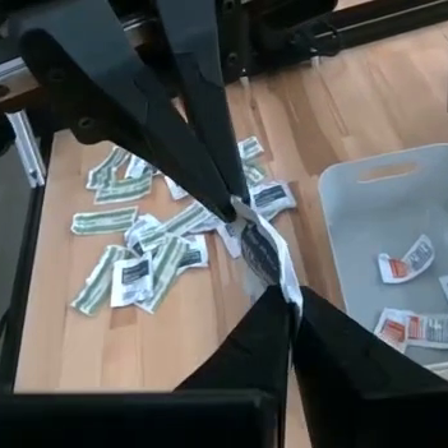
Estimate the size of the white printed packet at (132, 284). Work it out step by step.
Physical size ≈ 5.0 cm
Edges: (132, 259), (132, 303)
Size in pixels = 303 - 259 = 44 px
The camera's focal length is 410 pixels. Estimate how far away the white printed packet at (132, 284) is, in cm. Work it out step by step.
Depth = focal length × physical size / size in pixels = 410 × 5.0 / 44 = 46.6 cm
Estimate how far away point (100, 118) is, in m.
0.15
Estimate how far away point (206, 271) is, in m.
0.45
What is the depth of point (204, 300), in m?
0.43
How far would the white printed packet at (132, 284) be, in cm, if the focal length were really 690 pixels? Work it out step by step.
Depth = focal length × physical size / size in pixels = 690 × 5.0 / 44 = 78.4 cm
